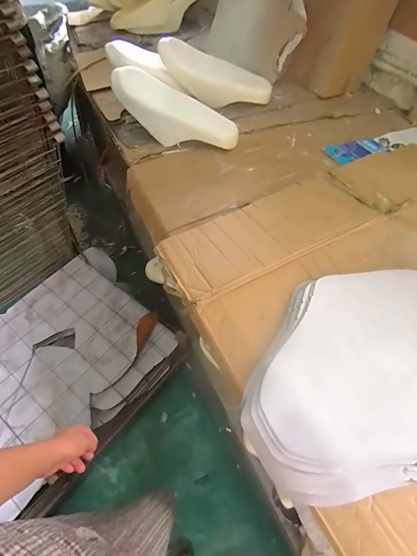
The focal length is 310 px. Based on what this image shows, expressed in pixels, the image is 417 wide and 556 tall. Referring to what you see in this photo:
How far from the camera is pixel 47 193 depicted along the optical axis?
101.2cm

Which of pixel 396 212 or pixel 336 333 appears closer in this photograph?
pixel 336 333

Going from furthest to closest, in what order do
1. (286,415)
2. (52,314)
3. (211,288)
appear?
(52,314)
(211,288)
(286,415)

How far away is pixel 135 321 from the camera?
1221 millimetres

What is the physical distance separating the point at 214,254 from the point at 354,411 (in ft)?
1.458

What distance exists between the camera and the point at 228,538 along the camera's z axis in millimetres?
1018

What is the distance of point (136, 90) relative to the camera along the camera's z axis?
3.434ft

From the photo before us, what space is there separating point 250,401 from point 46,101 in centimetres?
83.8

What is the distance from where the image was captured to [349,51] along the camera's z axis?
1.245 m

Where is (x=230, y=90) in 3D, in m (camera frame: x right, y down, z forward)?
(0.089, -0.776, 1.280)

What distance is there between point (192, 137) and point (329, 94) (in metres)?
0.675

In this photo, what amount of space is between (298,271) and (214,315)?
0.233 meters

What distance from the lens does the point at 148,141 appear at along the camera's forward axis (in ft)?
3.734

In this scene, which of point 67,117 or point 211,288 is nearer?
point 211,288

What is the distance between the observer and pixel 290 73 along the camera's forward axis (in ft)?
4.476

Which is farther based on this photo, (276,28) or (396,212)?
(276,28)

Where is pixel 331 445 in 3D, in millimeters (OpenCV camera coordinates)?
(202, 275, 510)

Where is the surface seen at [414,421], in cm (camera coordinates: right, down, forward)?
(34.3, 23.9, 51.6)

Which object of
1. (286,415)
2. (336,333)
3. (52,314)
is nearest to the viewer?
(286,415)

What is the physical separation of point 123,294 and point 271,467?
92.4cm

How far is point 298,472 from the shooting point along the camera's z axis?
505mm

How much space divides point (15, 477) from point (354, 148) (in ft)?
4.270

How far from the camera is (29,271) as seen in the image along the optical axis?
4.164 feet
